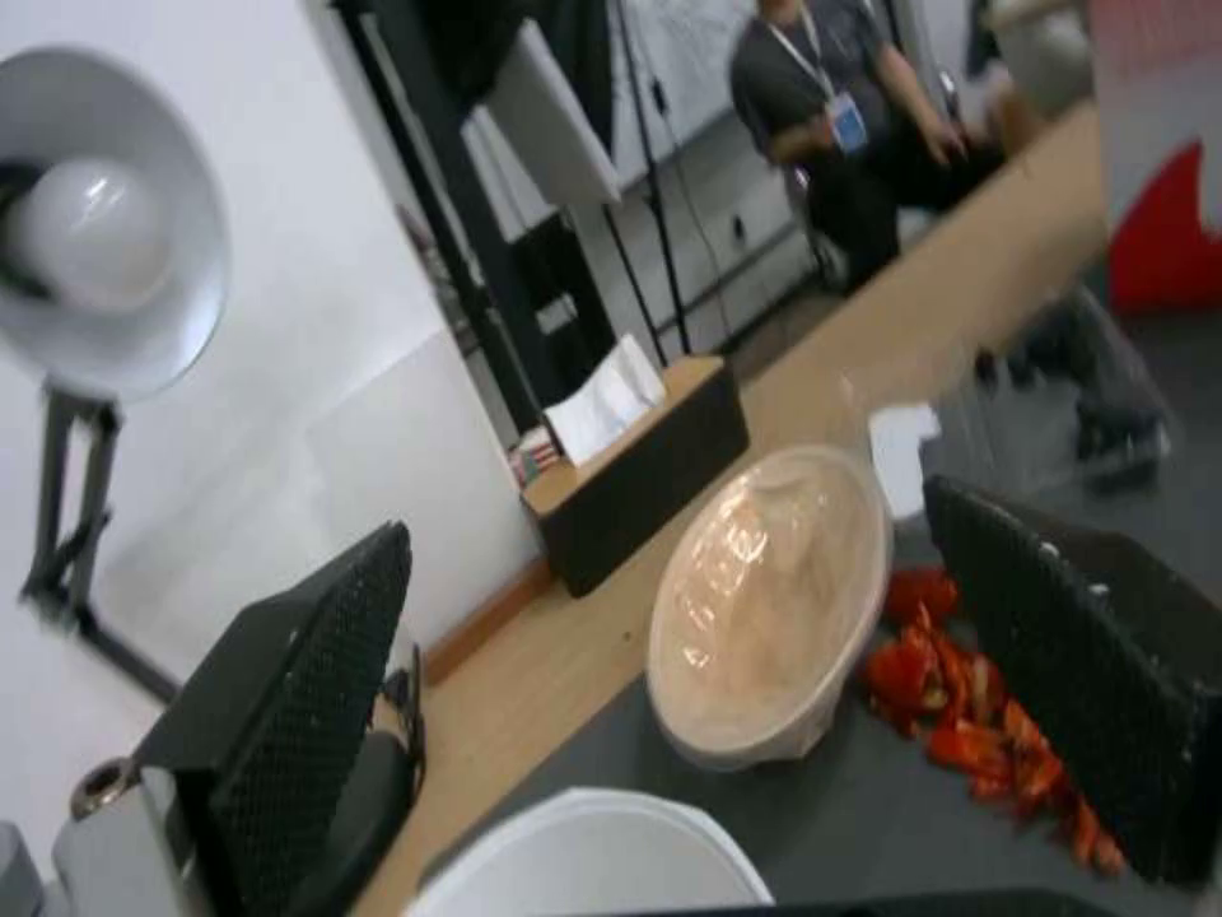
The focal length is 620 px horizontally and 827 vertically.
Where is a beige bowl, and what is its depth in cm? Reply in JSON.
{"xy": [770, 613], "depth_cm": 43.4}
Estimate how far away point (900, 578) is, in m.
0.402
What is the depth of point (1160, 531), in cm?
36.1
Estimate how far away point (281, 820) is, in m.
0.077
